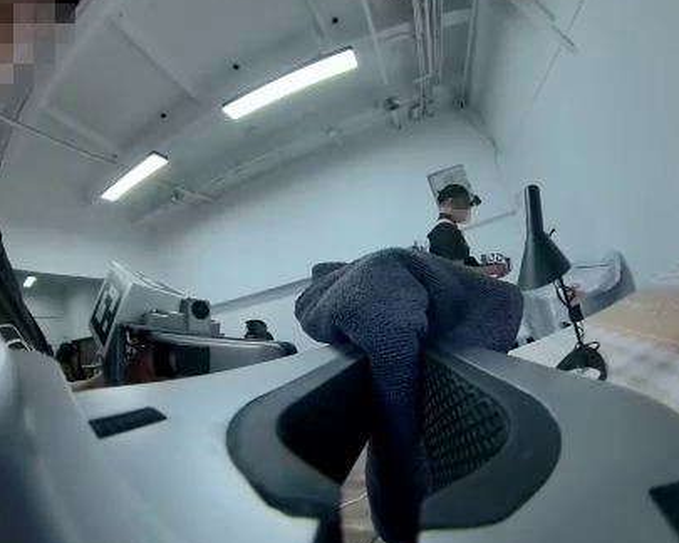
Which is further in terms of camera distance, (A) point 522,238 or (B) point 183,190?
(B) point 183,190

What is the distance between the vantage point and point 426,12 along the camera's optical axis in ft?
4.264

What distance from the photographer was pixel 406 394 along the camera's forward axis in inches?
3.88

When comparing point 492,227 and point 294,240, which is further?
point 294,240

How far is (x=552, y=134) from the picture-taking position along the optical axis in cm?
128.0

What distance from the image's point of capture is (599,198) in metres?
1.065

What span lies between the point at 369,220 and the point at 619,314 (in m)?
2.668

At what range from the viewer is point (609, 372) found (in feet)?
1.248

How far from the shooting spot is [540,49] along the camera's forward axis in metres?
0.917

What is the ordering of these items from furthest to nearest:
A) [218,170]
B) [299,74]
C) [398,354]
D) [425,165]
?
[218,170]
[425,165]
[299,74]
[398,354]

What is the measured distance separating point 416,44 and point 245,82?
5.779 feet

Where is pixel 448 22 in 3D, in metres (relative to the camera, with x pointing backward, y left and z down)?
(-1.443, -0.890, -2.235)

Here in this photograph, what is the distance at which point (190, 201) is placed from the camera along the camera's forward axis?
390.2 cm

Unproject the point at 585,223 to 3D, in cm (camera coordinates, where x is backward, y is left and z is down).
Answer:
(-131.4, -182.2, -27.3)

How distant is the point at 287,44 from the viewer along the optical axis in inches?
70.73

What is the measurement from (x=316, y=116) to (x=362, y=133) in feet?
2.186

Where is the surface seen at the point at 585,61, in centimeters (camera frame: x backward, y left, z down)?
(-64.5, -130.9, -110.4)

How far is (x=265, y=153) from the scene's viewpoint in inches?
118.13

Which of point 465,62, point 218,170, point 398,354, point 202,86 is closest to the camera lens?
point 398,354

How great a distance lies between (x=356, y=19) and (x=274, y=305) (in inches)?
137.88

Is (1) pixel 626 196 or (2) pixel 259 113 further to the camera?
(2) pixel 259 113

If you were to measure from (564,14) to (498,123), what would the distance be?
154.6 cm

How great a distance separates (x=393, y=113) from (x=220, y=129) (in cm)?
209.9
